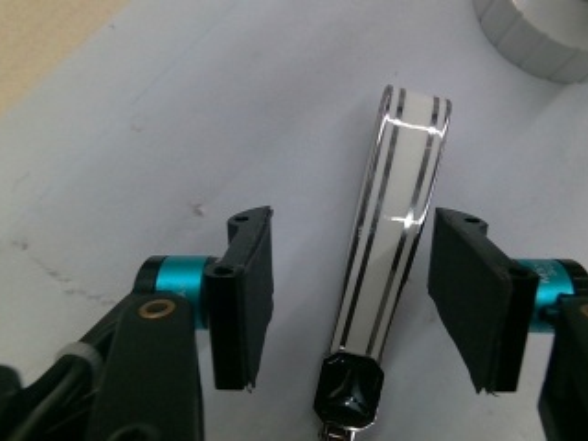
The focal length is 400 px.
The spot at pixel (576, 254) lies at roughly 0.114 meters from the camera.
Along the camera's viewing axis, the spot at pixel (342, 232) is 0.117 meters out.
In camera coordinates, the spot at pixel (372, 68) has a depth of 0.126 meters.
